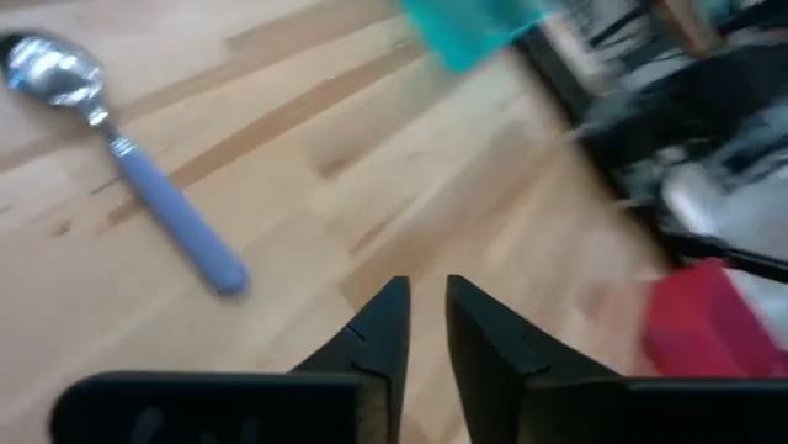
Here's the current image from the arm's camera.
Suppose you stand behind the camera facing the same way. Which shoulder, left or right, is the handle closer to?
=> left
On which side of the handle, right or left as the camera sees it, should a brace go so it doesn't tip when the gripper pushes it sideways?
=> left
